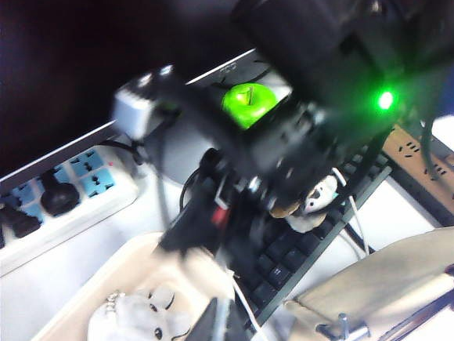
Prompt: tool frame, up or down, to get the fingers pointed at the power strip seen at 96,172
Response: down

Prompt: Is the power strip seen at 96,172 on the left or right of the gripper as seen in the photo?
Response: left

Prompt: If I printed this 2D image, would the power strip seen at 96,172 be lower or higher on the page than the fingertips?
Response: higher

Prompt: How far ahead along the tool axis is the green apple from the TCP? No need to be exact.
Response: 36 cm

